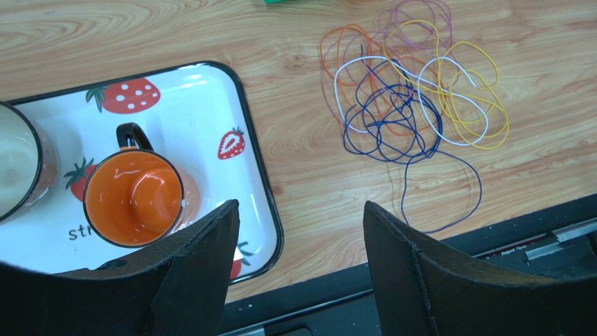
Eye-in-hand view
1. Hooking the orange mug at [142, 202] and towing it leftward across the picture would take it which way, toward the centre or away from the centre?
away from the centre
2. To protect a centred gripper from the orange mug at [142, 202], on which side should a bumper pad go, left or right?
left
